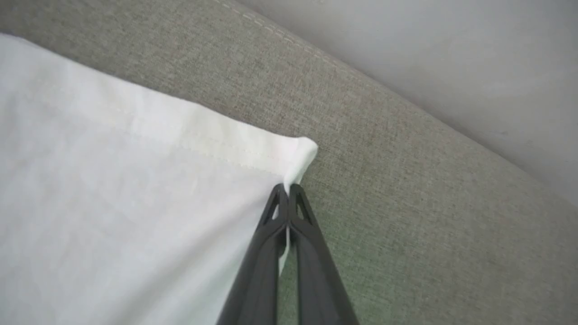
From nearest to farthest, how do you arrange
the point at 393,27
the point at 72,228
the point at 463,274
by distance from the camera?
the point at 72,228, the point at 463,274, the point at 393,27

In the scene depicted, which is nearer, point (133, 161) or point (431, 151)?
point (133, 161)

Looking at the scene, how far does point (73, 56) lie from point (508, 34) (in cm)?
25.1

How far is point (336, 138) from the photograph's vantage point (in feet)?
0.388

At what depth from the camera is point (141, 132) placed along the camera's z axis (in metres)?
0.103

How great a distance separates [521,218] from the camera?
13.7 centimetres

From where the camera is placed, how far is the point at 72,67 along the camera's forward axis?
0.323 ft

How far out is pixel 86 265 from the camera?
90 mm

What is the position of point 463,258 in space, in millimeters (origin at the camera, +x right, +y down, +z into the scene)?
(96, 54, 119)

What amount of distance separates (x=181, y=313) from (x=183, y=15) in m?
0.143

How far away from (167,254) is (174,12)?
0.119 meters

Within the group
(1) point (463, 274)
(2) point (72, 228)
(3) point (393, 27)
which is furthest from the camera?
(3) point (393, 27)

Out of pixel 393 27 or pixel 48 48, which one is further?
pixel 393 27

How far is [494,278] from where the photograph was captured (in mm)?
123

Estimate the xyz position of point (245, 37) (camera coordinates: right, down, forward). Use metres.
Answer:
(-0.023, -0.067, 0.118)

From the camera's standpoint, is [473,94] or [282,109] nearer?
[282,109]

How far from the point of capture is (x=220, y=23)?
0.117 metres

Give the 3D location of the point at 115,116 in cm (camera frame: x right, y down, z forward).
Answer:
(-8.0, -2.1, 10.1)

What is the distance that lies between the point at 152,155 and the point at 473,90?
0.261m

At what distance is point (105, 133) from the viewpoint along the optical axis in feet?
0.328

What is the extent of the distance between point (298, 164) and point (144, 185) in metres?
0.072

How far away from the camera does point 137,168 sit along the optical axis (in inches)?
3.98
